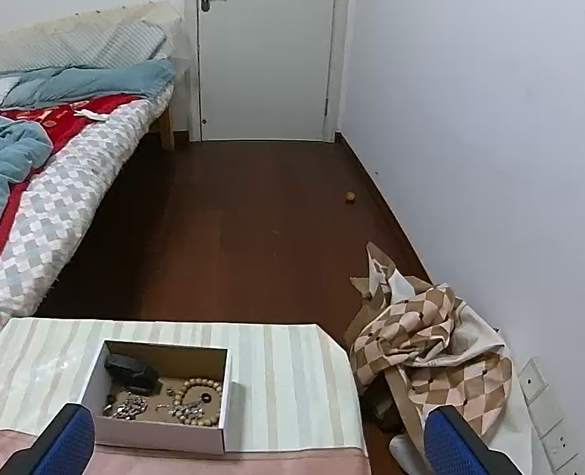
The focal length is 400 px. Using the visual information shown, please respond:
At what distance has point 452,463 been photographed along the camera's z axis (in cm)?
8.7

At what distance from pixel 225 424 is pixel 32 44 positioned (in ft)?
8.08

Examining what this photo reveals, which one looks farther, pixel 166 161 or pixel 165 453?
pixel 166 161

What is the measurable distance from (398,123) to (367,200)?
1.557 ft

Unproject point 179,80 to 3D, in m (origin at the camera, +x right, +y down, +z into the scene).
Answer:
(-0.628, -0.927, 2.122)

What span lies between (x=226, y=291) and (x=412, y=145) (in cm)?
90.3

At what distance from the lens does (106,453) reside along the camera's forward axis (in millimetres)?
407

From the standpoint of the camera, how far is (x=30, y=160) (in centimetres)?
90.6

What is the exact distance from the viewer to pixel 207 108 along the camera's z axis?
237.6 centimetres

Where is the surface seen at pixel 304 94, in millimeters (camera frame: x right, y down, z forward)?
(84, -902, 2401)

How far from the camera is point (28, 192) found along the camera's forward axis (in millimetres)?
857

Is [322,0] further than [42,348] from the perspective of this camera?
Yes

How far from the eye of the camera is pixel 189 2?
195.6 cm

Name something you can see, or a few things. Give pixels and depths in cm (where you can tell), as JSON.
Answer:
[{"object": "black case", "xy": [130, 370], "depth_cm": 47.0}, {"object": "shallow white cardboard box", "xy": [168, 440], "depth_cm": 41.0}, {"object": "wooden bead bracelet", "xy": [200, 391]}]

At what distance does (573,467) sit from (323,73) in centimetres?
232.8

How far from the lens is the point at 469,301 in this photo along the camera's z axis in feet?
3.56

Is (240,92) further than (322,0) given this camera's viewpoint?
Yes

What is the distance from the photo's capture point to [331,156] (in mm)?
2414
